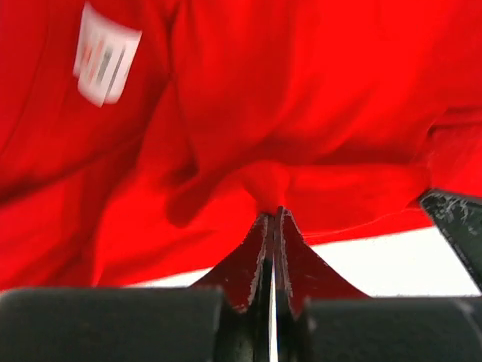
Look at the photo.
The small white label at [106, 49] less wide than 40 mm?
Yes

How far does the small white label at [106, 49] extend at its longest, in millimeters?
28 mm

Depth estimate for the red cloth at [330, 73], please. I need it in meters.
0.197 m

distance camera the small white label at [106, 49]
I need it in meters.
0.129 m

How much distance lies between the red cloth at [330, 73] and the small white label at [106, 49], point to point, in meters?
0.108 m

